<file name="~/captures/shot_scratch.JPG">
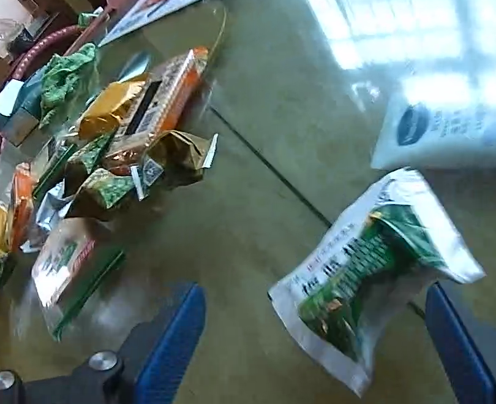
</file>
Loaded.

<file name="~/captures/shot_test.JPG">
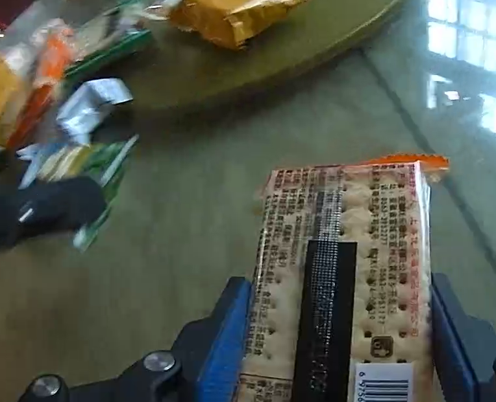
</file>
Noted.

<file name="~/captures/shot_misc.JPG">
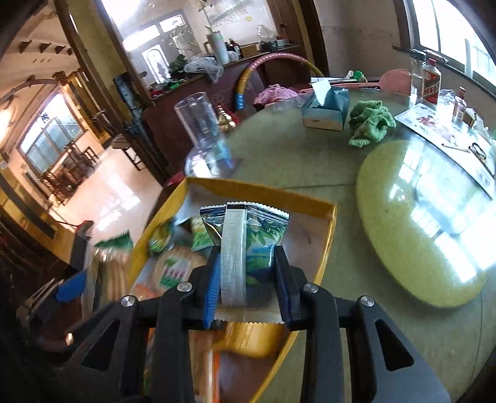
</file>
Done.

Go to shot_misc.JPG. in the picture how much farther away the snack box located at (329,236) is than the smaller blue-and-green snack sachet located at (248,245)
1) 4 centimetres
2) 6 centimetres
2
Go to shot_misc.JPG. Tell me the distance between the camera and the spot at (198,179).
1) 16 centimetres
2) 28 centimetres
2
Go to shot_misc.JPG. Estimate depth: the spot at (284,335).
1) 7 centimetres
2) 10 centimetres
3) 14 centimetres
3
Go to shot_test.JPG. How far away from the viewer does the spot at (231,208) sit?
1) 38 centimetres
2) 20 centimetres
2
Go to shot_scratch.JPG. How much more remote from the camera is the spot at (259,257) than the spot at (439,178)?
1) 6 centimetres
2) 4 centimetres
2
